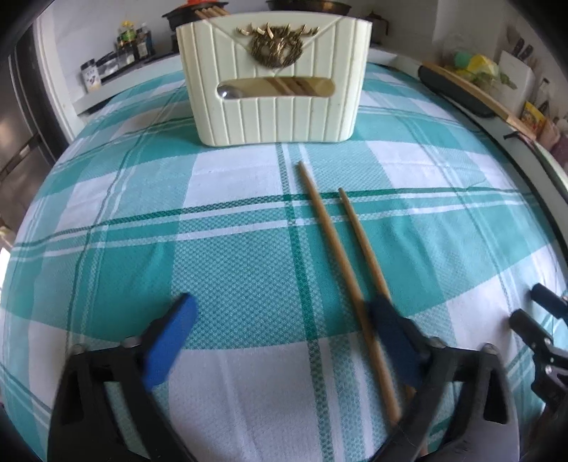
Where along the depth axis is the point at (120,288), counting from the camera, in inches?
4.5 inches.

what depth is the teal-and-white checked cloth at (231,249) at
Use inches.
5.2 inches.

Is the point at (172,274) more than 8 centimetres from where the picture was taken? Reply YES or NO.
YES.

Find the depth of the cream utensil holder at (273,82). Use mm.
144 millimetres.

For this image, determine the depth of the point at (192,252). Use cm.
13.0 centimetres.

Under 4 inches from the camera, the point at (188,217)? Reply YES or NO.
NO.

